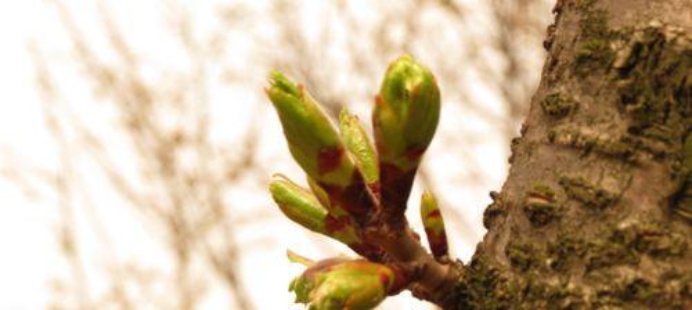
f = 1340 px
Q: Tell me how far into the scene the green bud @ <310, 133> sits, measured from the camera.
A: 13.0 centimeters
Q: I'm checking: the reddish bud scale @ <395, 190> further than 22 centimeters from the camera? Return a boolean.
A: False
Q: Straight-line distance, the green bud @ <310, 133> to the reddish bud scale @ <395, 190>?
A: 1.3 centimeters
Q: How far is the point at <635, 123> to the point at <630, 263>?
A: 1.4 centimeters
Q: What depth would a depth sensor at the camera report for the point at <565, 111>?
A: 13.8 centimeters
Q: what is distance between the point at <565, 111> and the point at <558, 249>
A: 1.5 centimeters
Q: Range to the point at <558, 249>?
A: 13.3 centimeters
